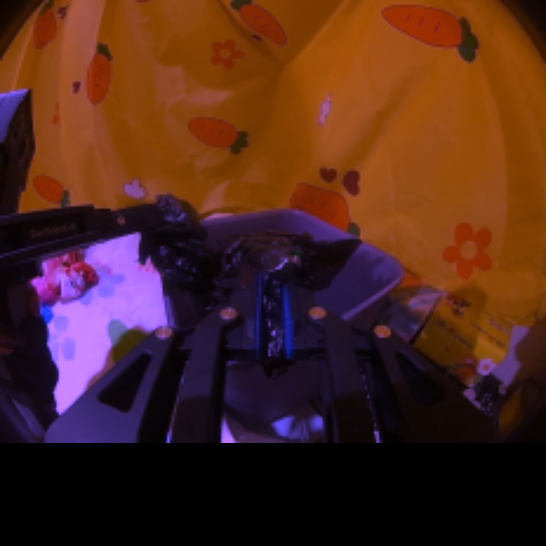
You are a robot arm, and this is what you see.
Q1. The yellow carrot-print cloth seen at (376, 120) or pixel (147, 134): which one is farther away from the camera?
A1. pixel (147, 134)

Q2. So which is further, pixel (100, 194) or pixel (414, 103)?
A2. pixel (100, 194)

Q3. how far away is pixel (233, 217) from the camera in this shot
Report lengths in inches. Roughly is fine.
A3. 13 in

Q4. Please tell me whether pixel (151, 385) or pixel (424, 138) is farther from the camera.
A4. pixel (424, 138)

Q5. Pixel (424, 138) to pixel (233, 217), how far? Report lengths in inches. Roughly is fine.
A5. 12 in

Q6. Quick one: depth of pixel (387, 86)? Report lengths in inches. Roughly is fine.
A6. 9 in

